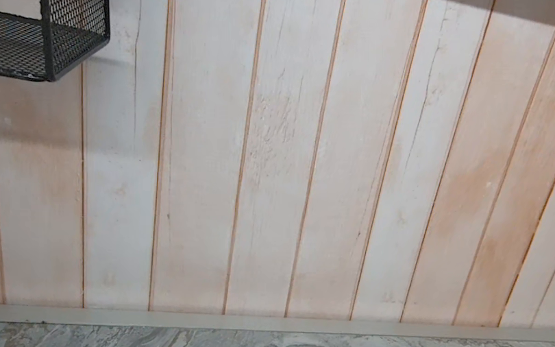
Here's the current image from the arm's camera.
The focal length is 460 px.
the surface at (429, 241) camera depth: 48.7 centimeters
sensor-to-surface at (546, 312) distance: 53.5 centimeters
the surface at (260, 328) camera depth: 47.9 centimeters
the surface at (546, 312) → the surface at (429, 241) length: 20.1 centimeters
farther from viewpoint the surface at (400, 316) vs the surface at (85, 166): the surface at (400, 316)
depth at the surface at (414, 342): 48.1 centimeters
Distance (the surface at (260, 328), the surface at (400, 316)): 16.7 centimeters
